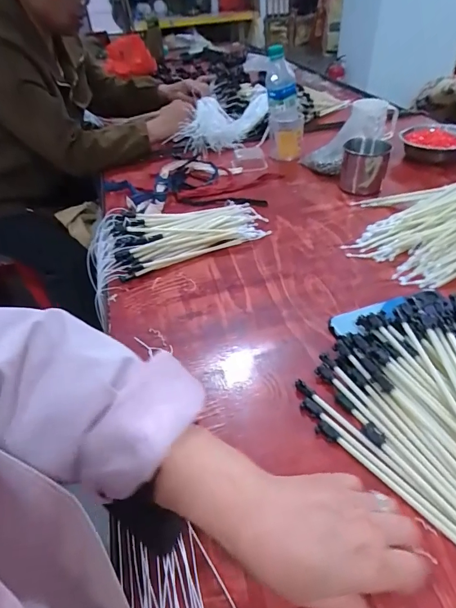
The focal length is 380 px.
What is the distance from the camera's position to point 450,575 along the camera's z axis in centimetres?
29.3

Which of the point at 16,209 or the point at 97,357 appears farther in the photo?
the point at 16,209

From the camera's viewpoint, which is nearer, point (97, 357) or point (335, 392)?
point (97, 357)

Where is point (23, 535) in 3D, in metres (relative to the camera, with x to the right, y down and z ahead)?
(-0.102, 0.115, 0.191)

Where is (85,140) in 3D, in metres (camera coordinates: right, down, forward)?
(-0.348, -0.400, 0.938)

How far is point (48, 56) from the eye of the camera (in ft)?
2.55

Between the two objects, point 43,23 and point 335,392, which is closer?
point 335,392

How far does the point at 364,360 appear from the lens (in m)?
0.42

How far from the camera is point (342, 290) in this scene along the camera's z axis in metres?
0.56

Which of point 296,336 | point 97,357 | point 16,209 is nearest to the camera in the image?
point 97,357

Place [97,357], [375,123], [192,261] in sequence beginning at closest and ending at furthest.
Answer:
[97,357], [192,261], [375,123]

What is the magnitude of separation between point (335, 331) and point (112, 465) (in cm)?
33.0

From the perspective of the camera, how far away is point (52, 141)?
36.64 inches

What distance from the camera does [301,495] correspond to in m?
0.25

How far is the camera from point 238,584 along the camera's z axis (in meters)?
0.29

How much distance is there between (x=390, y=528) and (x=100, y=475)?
201mm

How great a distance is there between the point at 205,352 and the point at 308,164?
61.5 cm

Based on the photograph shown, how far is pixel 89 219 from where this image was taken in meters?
1.04

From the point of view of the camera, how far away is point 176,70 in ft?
6.10

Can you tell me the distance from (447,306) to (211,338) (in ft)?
0.95

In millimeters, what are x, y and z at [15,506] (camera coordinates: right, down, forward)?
(-103, 98, 186)

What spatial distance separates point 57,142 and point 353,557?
101.9 cm

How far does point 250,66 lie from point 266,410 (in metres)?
1.92
